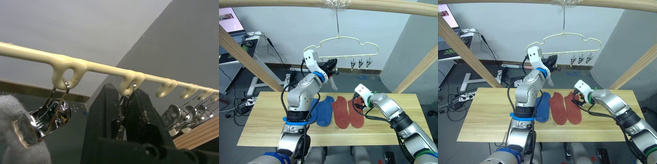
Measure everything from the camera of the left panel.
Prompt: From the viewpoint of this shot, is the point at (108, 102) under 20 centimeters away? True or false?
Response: True

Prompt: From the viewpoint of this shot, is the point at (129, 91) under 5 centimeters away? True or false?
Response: False

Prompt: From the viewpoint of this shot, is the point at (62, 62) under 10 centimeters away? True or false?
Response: True

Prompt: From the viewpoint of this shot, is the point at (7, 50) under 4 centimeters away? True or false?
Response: False

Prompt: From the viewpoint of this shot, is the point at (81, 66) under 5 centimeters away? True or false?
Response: False

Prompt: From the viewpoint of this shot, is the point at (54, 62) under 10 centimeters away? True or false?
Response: True

